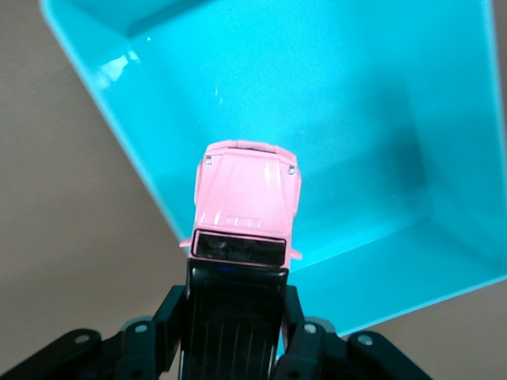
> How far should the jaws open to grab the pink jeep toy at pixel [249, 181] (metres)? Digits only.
0.045
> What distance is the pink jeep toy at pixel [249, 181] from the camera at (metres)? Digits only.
0.136
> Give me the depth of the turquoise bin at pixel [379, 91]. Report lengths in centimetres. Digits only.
27.9
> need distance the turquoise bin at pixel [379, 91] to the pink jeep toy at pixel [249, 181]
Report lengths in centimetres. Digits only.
20.3
